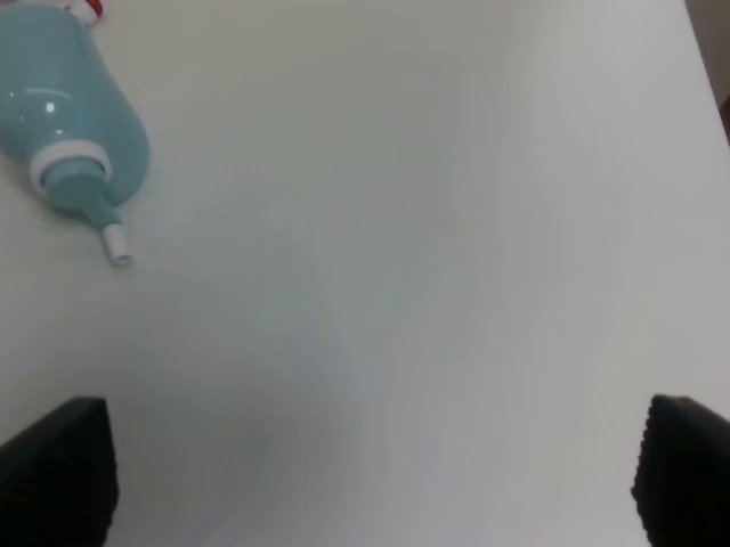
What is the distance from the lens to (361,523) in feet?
0.96

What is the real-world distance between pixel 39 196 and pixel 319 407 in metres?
0.19

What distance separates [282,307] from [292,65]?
14.4 centimetres

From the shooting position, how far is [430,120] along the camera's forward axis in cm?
36.5

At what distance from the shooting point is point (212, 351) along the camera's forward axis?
1.072ft

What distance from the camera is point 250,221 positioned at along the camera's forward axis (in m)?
0.35

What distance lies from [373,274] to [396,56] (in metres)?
0.13

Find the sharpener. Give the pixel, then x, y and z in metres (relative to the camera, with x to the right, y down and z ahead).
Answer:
(70,108), at (-0.133, -0.077, 0.315)

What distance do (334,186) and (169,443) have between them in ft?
0.49

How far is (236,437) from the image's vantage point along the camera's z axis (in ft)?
1.02

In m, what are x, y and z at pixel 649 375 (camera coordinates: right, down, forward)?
(0.127, 0.043, 0.306)

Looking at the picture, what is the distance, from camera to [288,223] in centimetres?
34.9

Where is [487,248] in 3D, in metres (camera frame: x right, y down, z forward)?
(0.061, -0.014, 0.335)

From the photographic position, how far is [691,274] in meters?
0.32

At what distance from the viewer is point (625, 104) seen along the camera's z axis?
35.9cm
